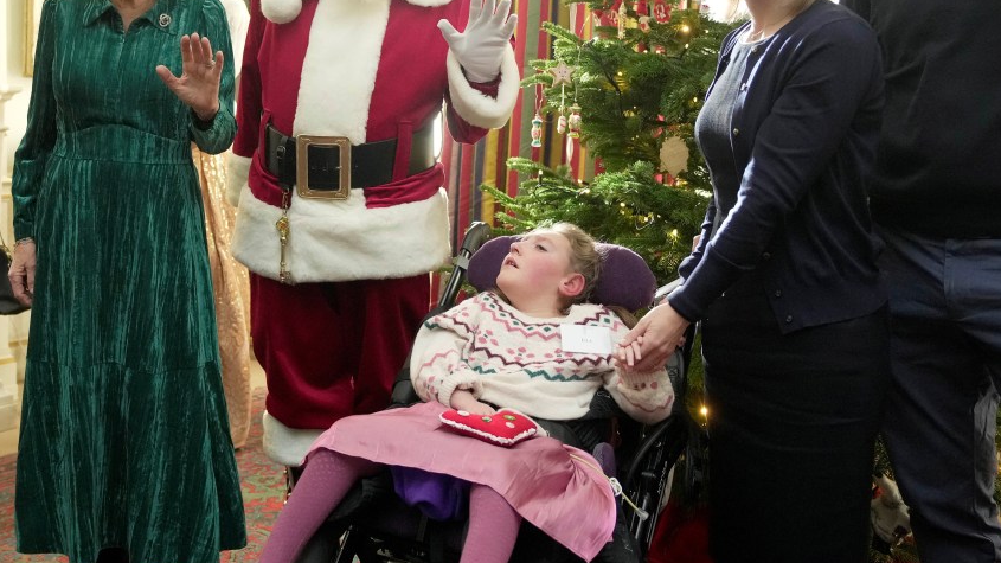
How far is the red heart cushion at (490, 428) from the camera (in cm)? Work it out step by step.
Edge pixels: (441, 425), (538, 426)
Actual span ≈ 16.8 cm
Apparent span = √((538 − 441)² + (426 − 425)²) = 97 px
Focal length ≈ 1000 px
Distance from the camera = focal length × actual span ÷ apparent span = 1000 × 16.8 ÷ 97 = 173.2 cm
